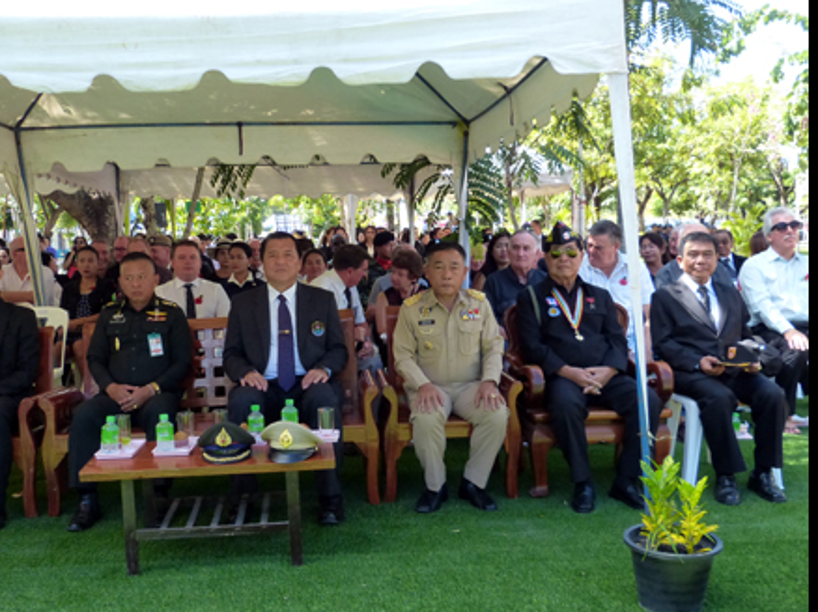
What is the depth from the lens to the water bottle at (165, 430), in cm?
365.6
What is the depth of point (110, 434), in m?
3.686
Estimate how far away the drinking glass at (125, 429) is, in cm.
378.1
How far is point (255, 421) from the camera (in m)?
3.871
